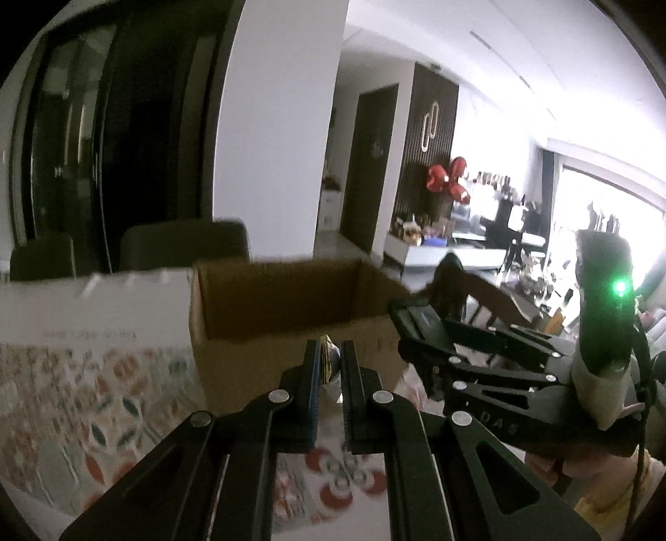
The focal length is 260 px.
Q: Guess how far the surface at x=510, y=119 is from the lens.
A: about 2.4 meters
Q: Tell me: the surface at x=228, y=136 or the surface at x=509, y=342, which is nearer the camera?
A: the surface at x=509, y=342
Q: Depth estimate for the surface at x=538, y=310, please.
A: about 1.4 meters
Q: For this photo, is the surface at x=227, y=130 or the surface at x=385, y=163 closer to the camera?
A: the surface at x=227, y=130
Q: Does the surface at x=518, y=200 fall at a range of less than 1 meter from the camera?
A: no
